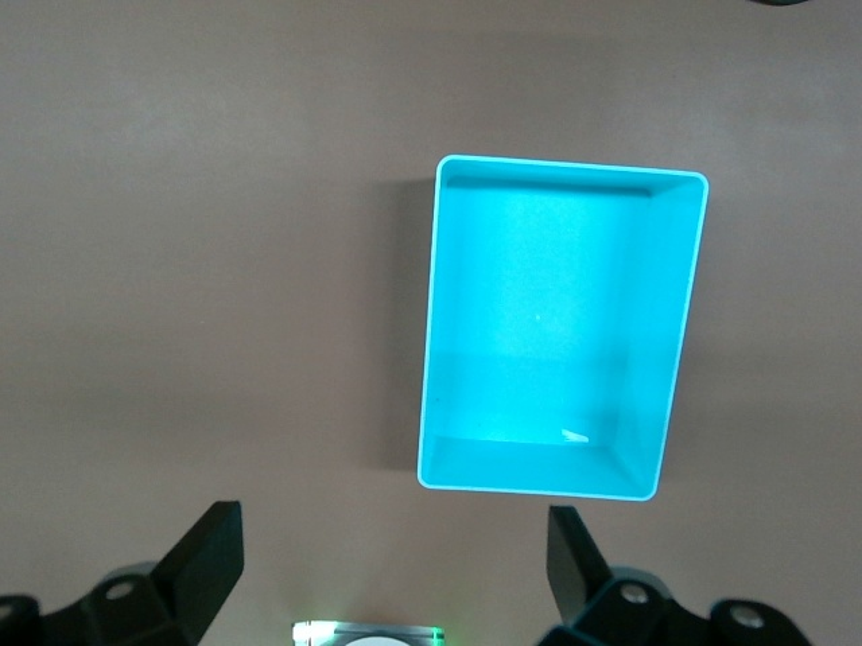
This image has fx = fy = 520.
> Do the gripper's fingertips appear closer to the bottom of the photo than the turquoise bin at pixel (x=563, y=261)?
yes
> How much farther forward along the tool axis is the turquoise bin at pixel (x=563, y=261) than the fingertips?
41.2cm
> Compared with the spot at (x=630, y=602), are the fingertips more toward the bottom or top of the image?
top
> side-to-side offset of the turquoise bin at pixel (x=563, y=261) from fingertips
right: 15.5cm
